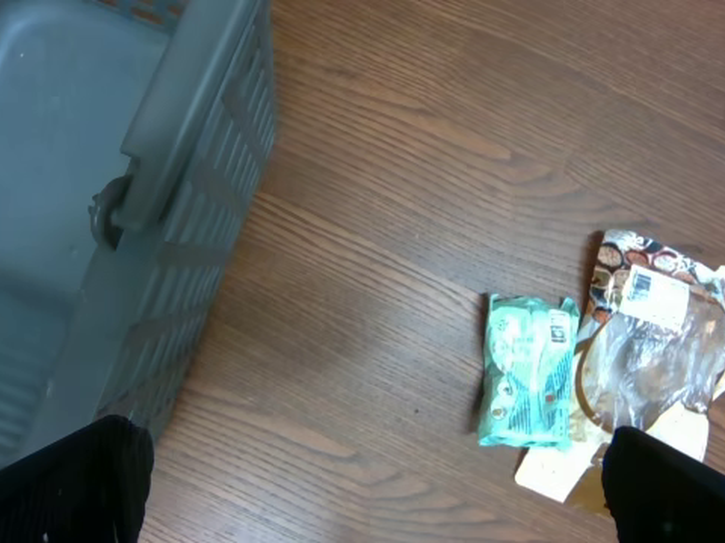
Q: I need to know which of the point at column 132, row 492 and the point at column 462, row 73 is farther from the camera.
A: point at column 462, row 73
Q: What's the camera depth reading for the point at column 458, row 389? (in cm) A rough figure will do. Leave out the unit.
A: 41
Q: Range to the point at column 67, row 266? (in cm) A rough figure will do. Leave out the unit.
A: 39
Q: Which one is closer up, the point at column 24, row 519 or the point at column 352, row 234?
A: point at column 24, row 519
Q: distance from camera to the point at column 539, row 332? (in cm) A rough figure will do. Leave out the unit.
A: 39
